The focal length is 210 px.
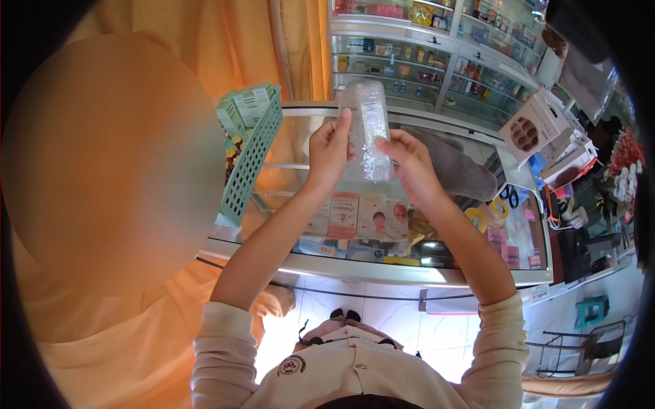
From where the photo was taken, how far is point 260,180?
955mm

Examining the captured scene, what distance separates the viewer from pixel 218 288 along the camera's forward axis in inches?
9.83

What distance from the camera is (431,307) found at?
40.84 inches

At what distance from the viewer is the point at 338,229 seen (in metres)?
0.521

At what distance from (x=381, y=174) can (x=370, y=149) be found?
3.9 centimetres

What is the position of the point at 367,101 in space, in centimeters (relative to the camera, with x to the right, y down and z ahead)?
(4.9, -16.2, 24.8)

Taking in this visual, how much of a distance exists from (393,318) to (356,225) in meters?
0.943

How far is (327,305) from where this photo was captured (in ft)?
3.997

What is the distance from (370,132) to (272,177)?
78.7 centimetres

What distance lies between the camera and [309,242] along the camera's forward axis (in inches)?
14.73

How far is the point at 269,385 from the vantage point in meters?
0.185

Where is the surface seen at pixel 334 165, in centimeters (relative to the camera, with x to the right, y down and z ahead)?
(0.3, -7.2, 26.4)

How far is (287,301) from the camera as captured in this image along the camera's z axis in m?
1.162

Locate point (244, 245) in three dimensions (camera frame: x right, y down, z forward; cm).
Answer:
(-11.7, 3.2, 26.2)

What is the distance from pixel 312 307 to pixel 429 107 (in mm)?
1903

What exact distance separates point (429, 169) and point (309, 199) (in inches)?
6.41

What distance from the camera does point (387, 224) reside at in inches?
20.64
